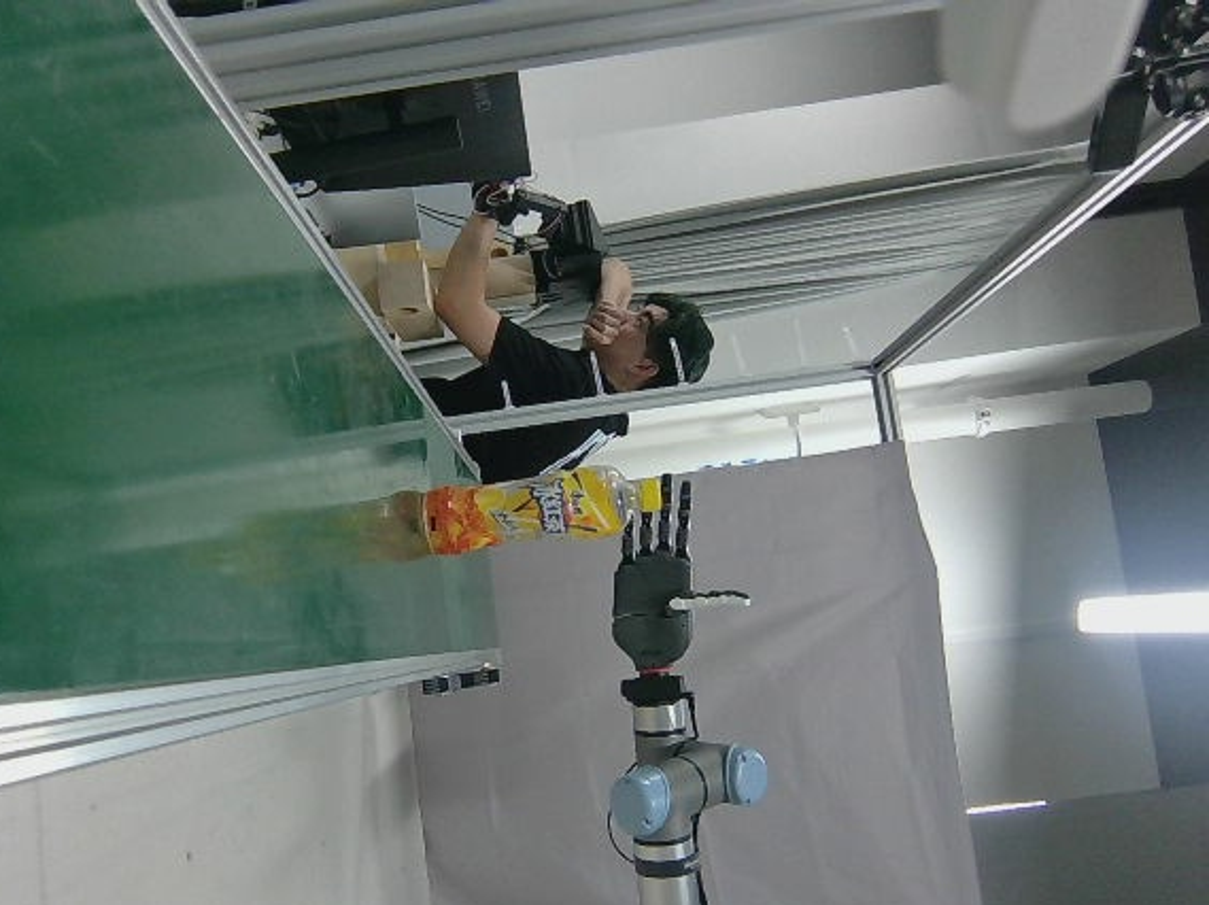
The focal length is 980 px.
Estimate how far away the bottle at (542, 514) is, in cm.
101.3
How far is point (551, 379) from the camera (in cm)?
196.1
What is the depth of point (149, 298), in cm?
33.1
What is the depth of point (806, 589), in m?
1.695
